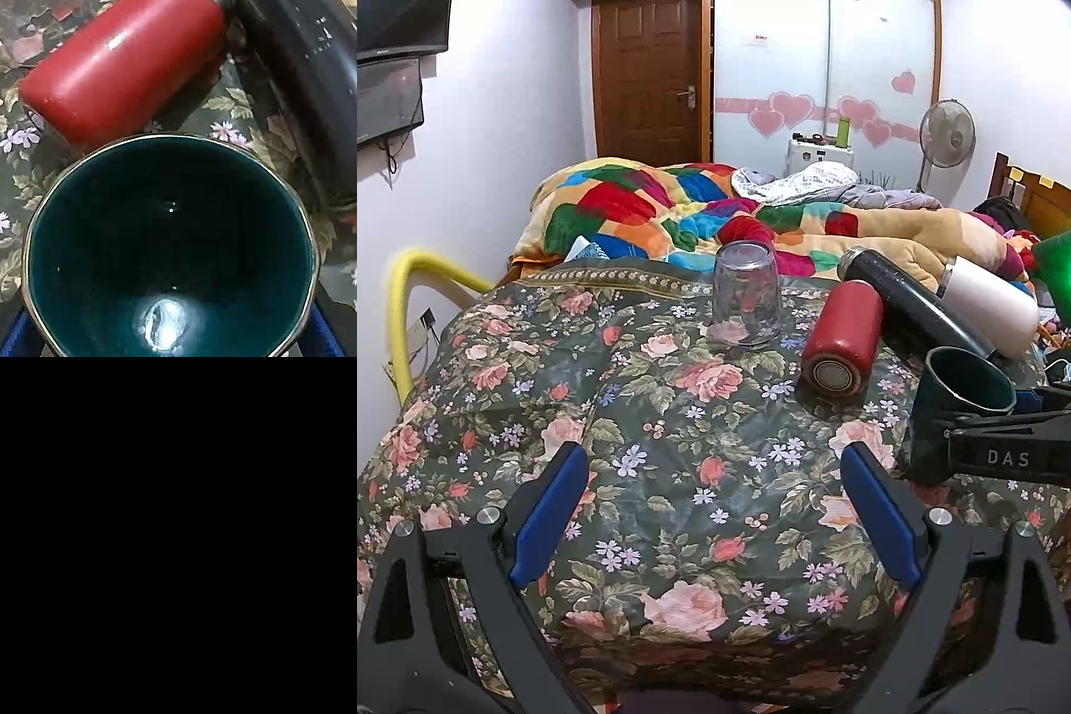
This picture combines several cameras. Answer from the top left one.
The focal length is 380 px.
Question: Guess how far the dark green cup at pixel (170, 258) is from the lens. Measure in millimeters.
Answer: 126

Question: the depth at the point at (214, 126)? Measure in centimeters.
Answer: 20.7

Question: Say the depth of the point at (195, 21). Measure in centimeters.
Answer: 18.2

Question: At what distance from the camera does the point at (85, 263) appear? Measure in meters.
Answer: 0.108

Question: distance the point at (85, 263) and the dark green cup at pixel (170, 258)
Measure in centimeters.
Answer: 3.1

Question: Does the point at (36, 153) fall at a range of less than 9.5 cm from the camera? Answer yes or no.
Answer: no

